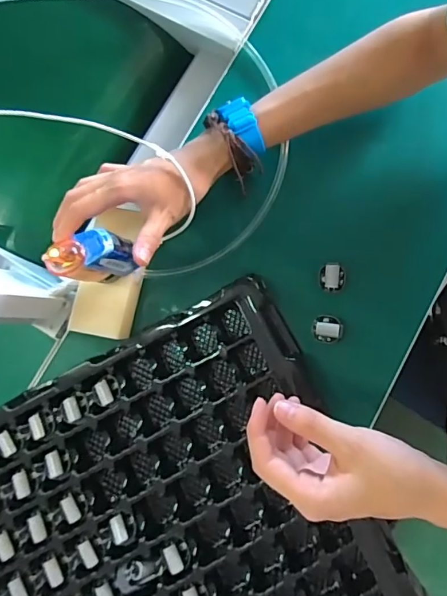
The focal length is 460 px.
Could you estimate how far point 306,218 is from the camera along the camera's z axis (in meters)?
0.445

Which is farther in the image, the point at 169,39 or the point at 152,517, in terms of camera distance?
the point at 169,39

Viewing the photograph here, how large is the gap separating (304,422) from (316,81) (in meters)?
0.281

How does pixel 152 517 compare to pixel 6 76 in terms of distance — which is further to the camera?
pixel 6 76

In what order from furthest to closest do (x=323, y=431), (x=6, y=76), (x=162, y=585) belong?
(x=6, y=76) → (x=162, y=585) → (x=323, y=431)

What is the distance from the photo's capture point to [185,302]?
45.9cm

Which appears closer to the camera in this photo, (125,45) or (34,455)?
(34,455)

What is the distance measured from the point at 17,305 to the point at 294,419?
24.9 cm

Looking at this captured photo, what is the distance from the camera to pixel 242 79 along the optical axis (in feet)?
1.499

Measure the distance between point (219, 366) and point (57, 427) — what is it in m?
0.150

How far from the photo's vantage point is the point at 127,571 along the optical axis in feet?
1.409

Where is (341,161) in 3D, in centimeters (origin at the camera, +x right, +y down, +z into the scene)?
(12.0, -13.8, 42.7)

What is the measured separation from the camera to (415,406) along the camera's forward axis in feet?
1.801

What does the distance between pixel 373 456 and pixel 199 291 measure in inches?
9.00

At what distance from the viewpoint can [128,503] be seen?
17.01 inches

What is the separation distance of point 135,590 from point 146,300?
0.238 meters

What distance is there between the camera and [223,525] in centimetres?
42.3

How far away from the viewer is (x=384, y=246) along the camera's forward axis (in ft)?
1.437

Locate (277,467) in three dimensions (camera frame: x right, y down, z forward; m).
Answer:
(0.039, 0.105, 0.306)

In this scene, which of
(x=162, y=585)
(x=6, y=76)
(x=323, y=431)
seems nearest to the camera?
(x=323, y=431)

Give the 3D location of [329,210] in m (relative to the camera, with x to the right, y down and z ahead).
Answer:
(0.110, -0.091, 0.441)

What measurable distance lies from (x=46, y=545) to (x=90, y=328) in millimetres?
181

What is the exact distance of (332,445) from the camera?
297 mm
